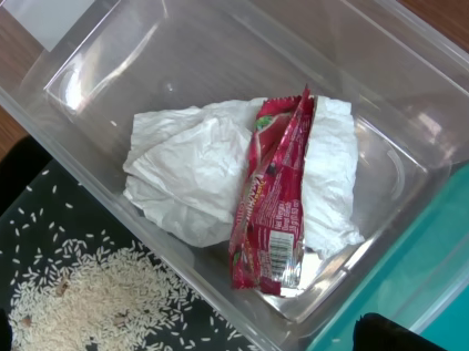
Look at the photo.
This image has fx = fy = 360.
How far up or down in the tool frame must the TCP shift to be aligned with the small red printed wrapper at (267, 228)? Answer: down by 5.0 cm
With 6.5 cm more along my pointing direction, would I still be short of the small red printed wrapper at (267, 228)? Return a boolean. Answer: true
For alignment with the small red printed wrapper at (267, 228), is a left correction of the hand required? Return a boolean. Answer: false
